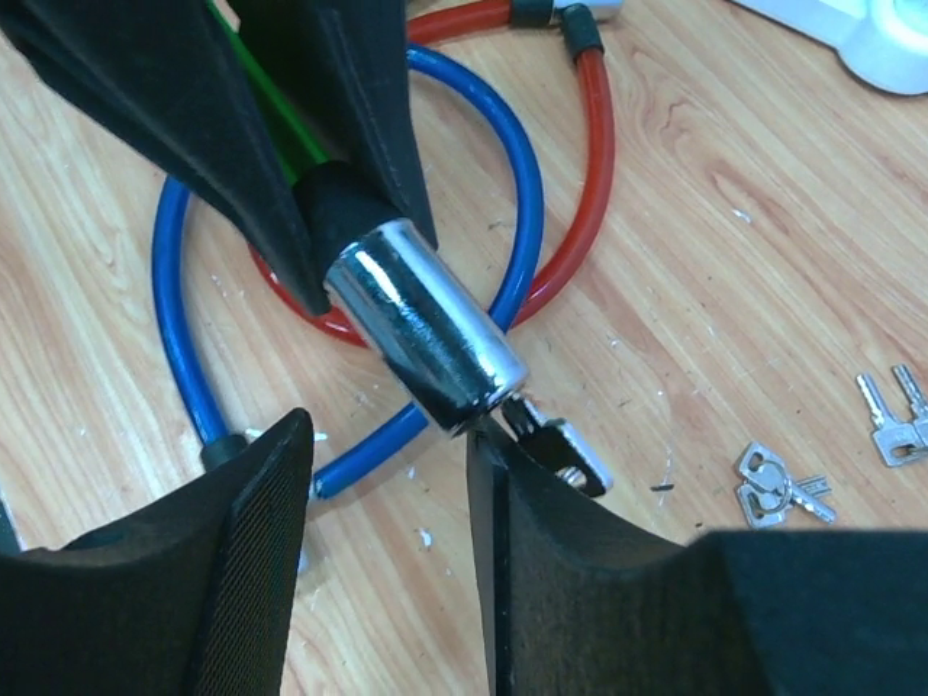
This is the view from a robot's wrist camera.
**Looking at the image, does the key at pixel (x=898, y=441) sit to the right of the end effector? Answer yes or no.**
Yes.

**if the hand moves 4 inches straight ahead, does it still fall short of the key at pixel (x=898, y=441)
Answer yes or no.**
No.

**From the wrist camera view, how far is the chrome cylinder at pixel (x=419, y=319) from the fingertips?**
About 1.7 inches.

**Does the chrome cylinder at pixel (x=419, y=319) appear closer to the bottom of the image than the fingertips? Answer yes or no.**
No.

